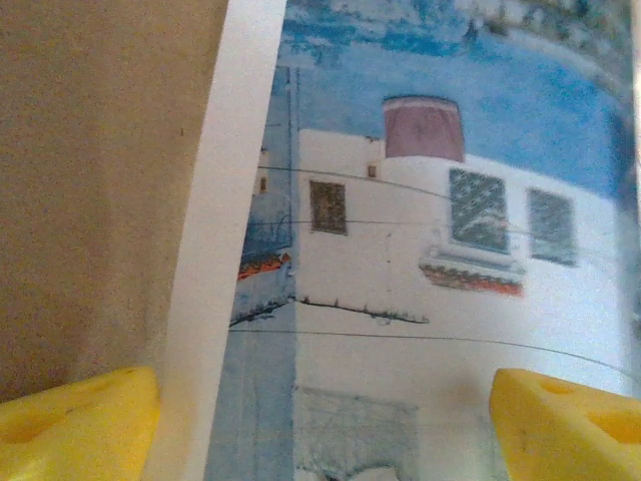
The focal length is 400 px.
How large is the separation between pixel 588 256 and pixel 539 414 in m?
0.07

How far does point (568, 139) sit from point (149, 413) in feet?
0.46

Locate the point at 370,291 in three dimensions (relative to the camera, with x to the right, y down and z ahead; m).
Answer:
(0.014, 0.013, 0.105)

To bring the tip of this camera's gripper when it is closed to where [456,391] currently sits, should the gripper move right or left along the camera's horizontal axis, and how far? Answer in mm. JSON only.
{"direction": "right", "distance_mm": 34}

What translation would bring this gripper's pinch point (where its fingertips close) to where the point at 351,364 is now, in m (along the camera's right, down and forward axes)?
(0.007, -0.003, 0.007)

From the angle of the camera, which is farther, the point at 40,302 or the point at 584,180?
the point at 584,180

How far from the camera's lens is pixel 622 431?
72 millimetres

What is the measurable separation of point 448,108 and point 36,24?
0.11 metres

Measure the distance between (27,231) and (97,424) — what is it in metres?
0.05

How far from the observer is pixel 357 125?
0.370ft

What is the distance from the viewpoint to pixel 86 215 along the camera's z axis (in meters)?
0.10

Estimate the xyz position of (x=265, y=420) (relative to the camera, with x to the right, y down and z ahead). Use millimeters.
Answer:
(-13, 43, 96)

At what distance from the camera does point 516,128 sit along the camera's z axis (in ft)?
0.40

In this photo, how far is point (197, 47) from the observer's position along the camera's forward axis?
11.7 cm

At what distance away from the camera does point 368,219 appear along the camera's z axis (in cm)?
10.8

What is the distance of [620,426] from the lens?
0.235ft

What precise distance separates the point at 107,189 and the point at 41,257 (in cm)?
2.2

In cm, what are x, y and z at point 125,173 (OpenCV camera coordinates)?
(-5.0, -1.8, 10.2)

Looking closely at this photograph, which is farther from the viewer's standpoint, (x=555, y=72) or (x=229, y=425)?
(x=555, y=72)

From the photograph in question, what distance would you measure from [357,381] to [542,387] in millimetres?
41

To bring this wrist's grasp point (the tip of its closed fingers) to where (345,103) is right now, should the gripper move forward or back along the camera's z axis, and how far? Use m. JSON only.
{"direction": "forward", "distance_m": 0.019}

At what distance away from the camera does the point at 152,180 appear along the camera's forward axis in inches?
4.20

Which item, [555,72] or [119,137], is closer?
[119,137]

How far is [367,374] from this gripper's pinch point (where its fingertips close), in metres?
0.01

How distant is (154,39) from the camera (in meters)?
0.11
